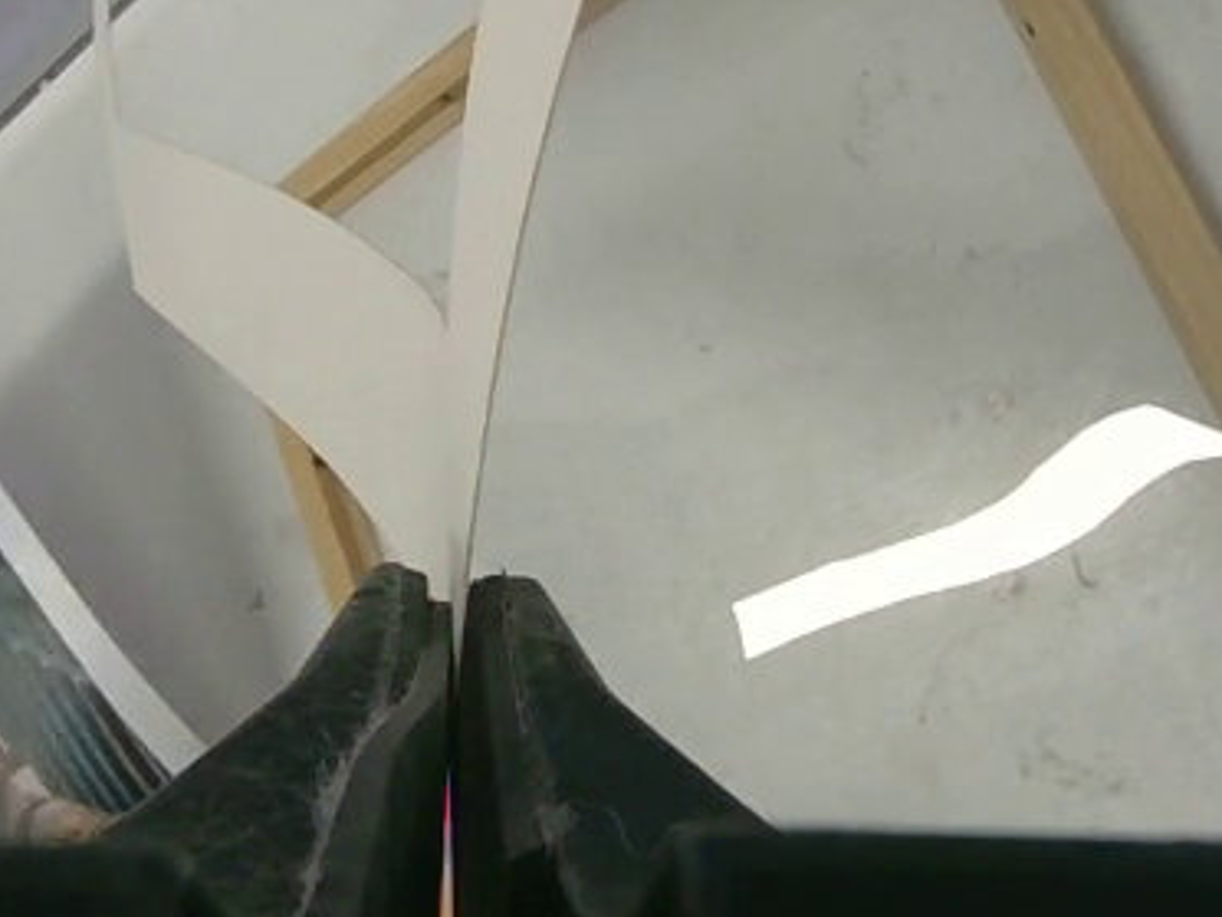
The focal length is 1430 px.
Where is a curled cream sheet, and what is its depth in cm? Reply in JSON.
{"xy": [1141, 442], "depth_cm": 39.3}
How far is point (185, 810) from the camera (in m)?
0.08
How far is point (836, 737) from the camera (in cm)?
44.9
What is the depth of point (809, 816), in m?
0.45
